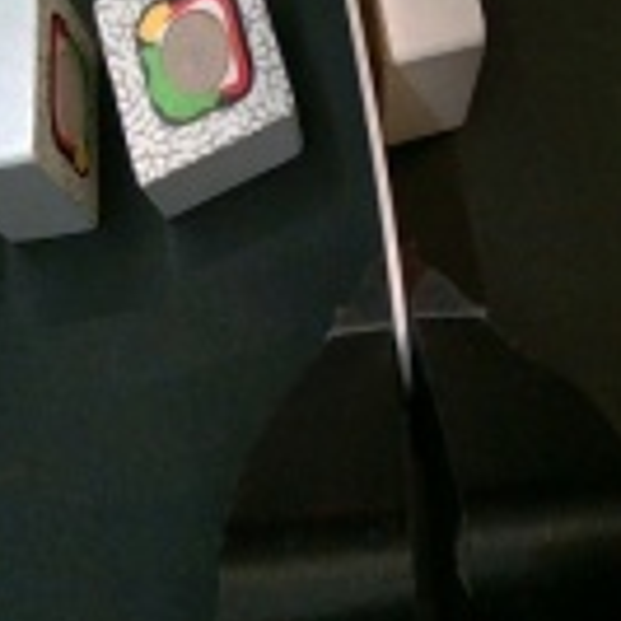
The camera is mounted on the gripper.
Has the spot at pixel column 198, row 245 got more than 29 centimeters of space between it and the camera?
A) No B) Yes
A) No
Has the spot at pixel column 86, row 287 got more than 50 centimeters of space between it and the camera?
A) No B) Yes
A) No
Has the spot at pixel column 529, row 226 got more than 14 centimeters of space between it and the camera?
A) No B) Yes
B) Yes
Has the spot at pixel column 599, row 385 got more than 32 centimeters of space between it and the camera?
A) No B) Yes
A) No
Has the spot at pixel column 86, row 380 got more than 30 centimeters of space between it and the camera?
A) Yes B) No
B) No
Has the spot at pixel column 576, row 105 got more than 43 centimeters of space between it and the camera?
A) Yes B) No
B) No
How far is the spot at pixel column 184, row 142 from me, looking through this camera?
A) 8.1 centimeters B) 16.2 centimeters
B) 16.2 centimeters
